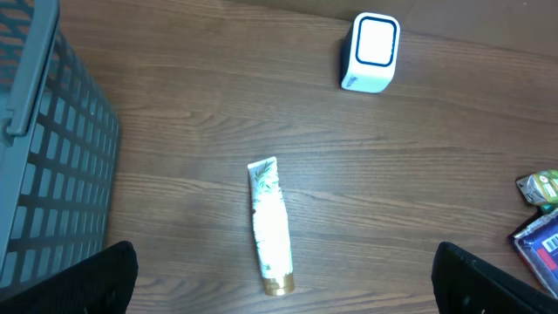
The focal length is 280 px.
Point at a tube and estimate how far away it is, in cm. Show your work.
Pixel: (270, 221)
Edges: (263, 160), (278, 295)
Size in pixels = sqrt((278 - 263)^2 + (295 - 160)^2) = 136 px
Physical size ≈ 21.1 cm
Distance from the camera = focal length * physical size / size in pixels = 280 * 21.1 / 136 = 43.4 cm
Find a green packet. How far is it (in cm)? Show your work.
Pixel: (537, 186)
Edges: (537, 173), (537, 205)
Size in pixels = 205 - 173 = 32 px
Physical size ≈ 6.1 cm
Distance from the camera = focal length * physical size / size in pixels = 280 * 6.1 / 32 = 53.4 cm
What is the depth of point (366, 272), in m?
0.49
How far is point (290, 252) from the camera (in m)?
0.46
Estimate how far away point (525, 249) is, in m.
0.51
